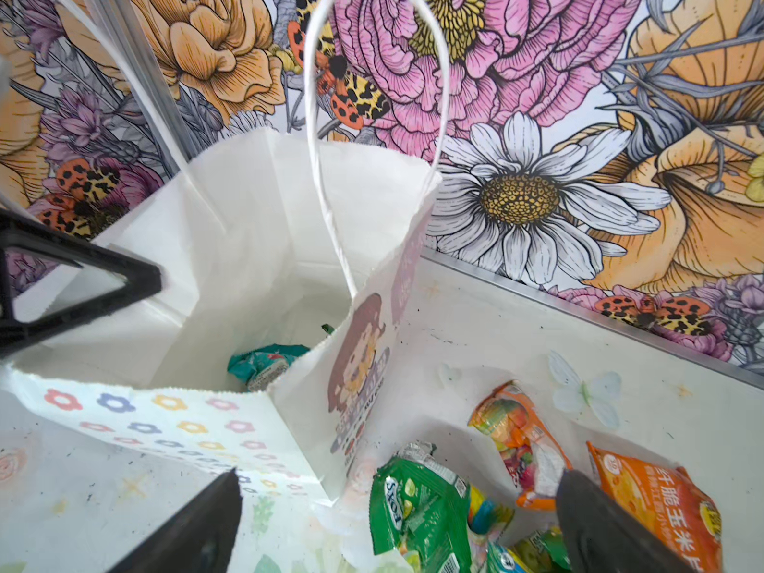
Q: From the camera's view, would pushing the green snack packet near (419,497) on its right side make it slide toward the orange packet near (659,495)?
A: No
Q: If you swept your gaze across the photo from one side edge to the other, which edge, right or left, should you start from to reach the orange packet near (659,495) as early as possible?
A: Right
